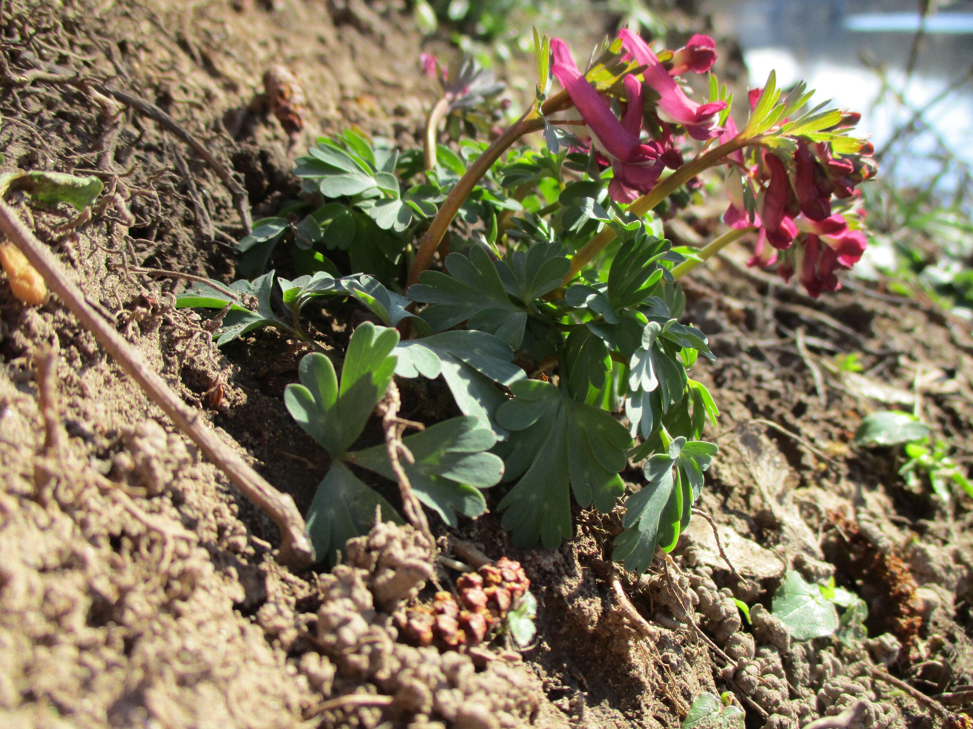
<question>For this image, is the pink flower at (611, 129) less than 430mm away from the camera? Format: JSON</question>
<answer>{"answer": true}</answer>
<question>Compute the depth of the plant crown in camera coordinates. Measure in millimeters. Format: JSON</question>
<answer>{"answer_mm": 188}</answer>
<question>Could you check which is nearer to the camera, the spot at (146, 611) or the flower stem at (475, 177)? Format: JSON</question>
<answer>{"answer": "spot at (146, 611)"}</answer>
<question>Give me the depth of the spot at (142, 222). Measure in millimeters. Format: JSON</question>
<answer>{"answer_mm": 201}</answer>
<question>Which would the camera see as farther away: the spot at (587, 81) or the spot at (61, 467)? Format: JSON</question>
<answer>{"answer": "spot at (587, 81)"}</answer>
<question>The pink flower at (611, 129) to the flower stem at (475, 177), how far in millimeters? Format: JSON</question>
<answer>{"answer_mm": 33}</answer>
<question>how far apart the plant crown at (543, 283) and the spot at (146, 611)
Measure in millimeters. Format: JSON</question>
<answer>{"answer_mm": 102}</answer>
